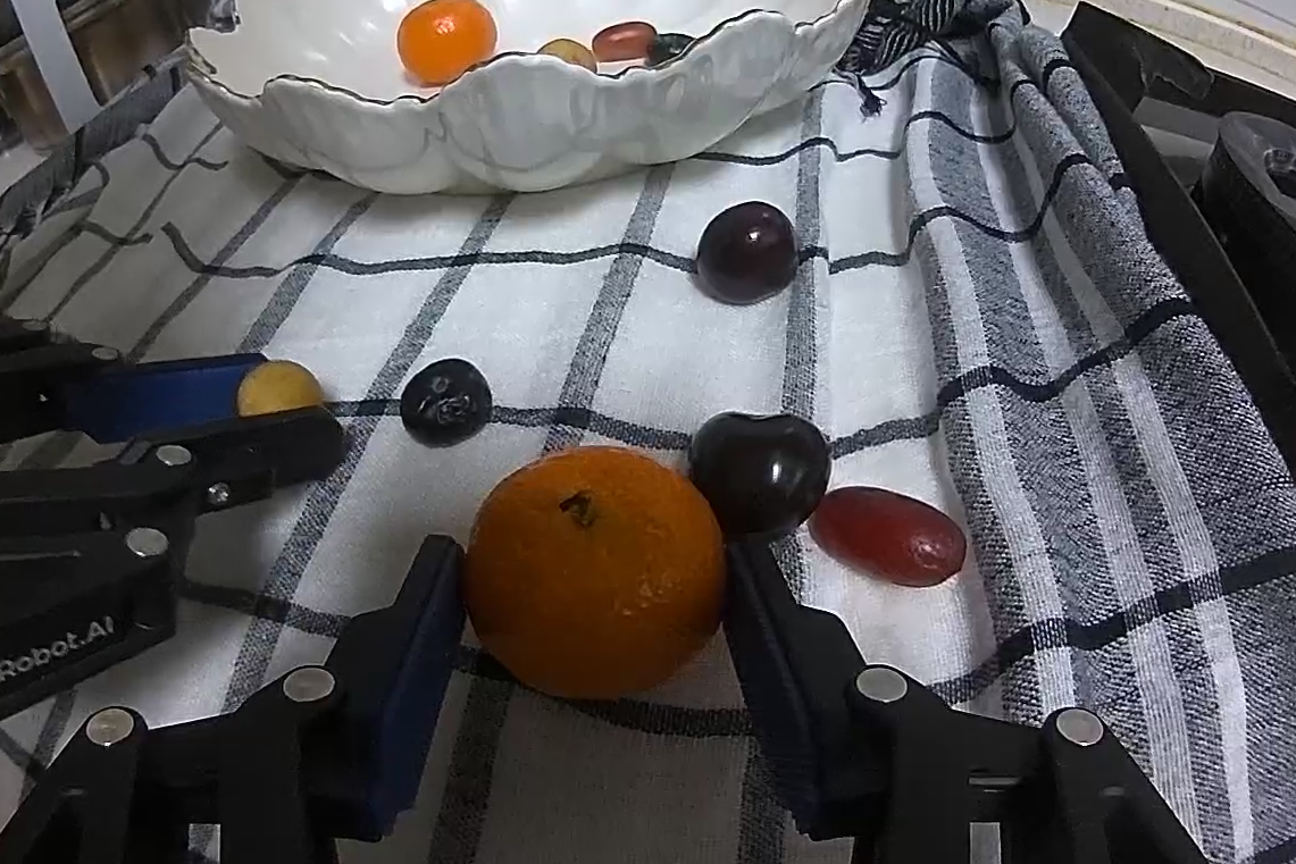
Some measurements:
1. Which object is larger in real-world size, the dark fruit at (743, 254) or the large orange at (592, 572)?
the large orange
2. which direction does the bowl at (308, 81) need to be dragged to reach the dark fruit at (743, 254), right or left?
right
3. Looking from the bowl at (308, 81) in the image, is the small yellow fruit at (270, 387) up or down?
down
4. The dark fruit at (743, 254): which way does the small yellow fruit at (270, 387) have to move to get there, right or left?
right
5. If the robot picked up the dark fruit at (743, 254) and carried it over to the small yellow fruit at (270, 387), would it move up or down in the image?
down
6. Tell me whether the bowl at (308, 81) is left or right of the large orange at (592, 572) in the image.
left
